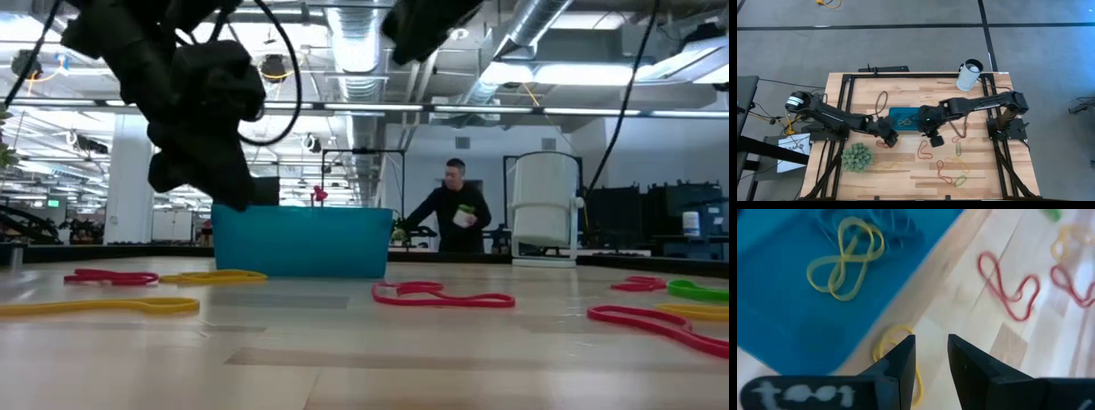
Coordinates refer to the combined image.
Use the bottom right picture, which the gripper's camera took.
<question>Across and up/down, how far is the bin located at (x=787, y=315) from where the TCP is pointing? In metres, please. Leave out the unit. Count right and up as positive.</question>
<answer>[-0.112, +0.004]</answer>
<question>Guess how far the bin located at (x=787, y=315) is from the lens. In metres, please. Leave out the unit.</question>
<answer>0.141</answer>
